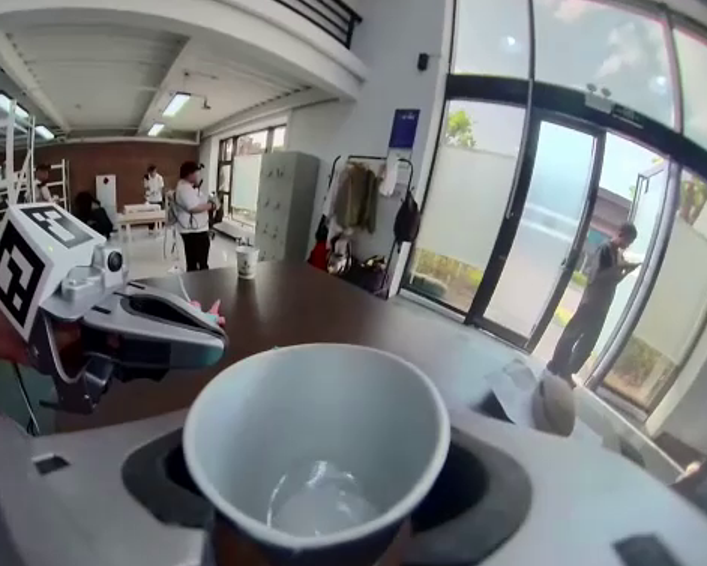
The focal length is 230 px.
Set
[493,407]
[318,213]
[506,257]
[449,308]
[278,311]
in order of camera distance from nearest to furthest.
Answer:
[493,407] → [278,311] → [506,257] → [449,308] → [318,213]

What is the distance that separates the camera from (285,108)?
308.5cm

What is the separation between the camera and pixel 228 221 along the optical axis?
494.9cm

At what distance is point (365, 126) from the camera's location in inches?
97.95

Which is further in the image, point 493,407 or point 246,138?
point 246,138

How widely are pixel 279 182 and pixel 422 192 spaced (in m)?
1.938

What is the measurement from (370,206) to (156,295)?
2534mm

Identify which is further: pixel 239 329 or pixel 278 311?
pixel 278 311

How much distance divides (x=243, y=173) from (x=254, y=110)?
1.535 meters

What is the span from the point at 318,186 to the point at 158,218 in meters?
2.961

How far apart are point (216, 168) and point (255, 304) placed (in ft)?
21.005

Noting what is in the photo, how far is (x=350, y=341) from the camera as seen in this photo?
0.479 metres

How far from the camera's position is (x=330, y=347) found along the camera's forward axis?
0.108m

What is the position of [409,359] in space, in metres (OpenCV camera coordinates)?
(0.119, 0.159, 0.461)

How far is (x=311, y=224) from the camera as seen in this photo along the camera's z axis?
132.20 inches

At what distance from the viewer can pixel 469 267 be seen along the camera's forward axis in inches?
97.28

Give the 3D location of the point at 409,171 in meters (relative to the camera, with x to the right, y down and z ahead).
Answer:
(0.598, -1.153, 2.254)

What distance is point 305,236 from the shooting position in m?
3.371

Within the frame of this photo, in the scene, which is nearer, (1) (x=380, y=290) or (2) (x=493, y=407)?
(2) (x=493, y=407)

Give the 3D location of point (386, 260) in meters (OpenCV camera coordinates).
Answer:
(0.379, -0.258, 2.599)

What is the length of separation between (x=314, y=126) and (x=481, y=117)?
7.185 ft

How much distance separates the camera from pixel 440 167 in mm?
2427

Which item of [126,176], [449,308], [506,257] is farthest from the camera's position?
[126,176]
